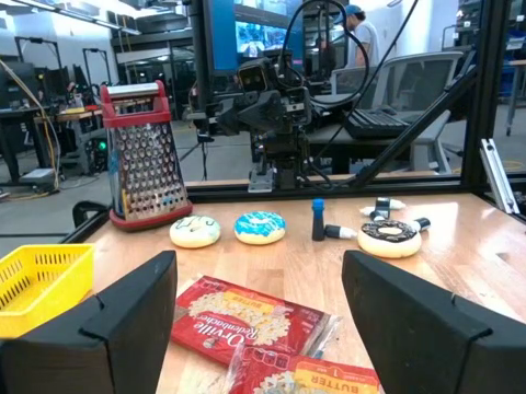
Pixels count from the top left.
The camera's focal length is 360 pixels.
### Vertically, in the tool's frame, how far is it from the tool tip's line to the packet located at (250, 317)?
180 millimetres down

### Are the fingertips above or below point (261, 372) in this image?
above

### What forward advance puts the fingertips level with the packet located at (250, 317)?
202 millimetres

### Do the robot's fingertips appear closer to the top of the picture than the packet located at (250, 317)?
yes

